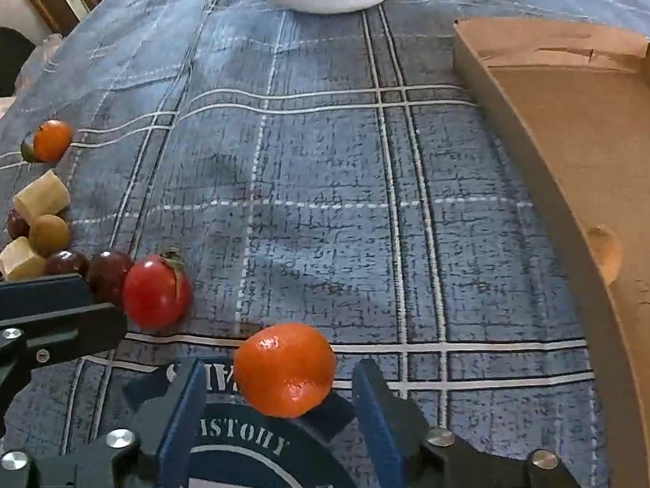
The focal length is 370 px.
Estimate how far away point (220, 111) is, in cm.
22.1
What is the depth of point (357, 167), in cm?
18.3
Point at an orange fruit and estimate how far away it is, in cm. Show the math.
Position in the image: (285, 363)
Edges: (242, 395), (329, 345)
Size in the image = √((329 - 242)² + (395 - 345)²) = 100 px
Actual size ≈ 3.5 cm
Depth = focal length × actual size / size in the image = 370 × 3.5 / 100 = 12.9 cm
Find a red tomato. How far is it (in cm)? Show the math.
Position in the image: (158, 287)
Edges: (144, 259), (166, 325)
Size in the image = √((166 - 144)² + (325 - 259)²) = 70 px
Actual size ≈ 3.0 cm
Depth = focal length × actual size / size in the image = 370 × 3.0 / 70 = 15.9 cm
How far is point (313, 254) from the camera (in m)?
0.17
